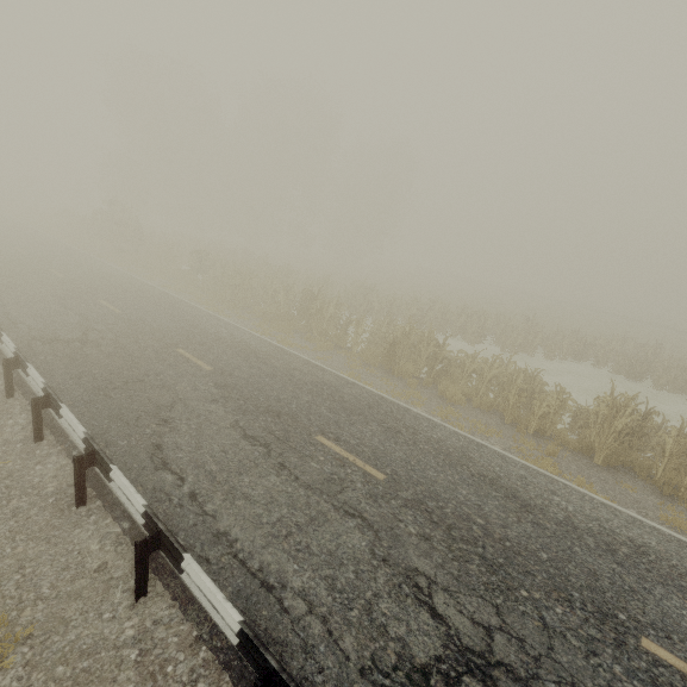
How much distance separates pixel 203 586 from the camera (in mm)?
3884

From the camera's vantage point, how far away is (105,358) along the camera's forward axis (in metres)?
10.0

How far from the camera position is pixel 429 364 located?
1380 cm

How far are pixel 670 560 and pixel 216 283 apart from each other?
20641mm

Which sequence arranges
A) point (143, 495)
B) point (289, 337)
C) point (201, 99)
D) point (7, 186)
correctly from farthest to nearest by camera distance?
1. point (7, 186)
2. point (201, 99)
3. point (289, 337)
4. point (143, 495)

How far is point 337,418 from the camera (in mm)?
9151

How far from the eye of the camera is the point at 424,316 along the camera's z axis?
21689mm

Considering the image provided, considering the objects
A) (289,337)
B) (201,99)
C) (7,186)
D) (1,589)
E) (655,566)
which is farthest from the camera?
(7,186)

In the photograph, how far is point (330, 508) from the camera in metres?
6.14

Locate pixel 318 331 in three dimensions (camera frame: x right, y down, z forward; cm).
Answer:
(-105, -48, 1610)

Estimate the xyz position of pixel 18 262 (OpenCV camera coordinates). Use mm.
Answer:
(-15522, -3843, 18362)

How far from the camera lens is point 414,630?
14.6ft

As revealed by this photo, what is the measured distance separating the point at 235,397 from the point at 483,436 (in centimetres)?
666

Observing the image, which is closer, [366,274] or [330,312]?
[330,312]

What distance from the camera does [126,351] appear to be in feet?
35.0

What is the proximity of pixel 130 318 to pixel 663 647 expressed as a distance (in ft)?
50.0

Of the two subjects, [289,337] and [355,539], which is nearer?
[355,539]

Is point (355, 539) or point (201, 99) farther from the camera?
point (201, 99)

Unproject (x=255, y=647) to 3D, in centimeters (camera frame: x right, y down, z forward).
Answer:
(-80, 278, 340)

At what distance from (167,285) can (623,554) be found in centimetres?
2086
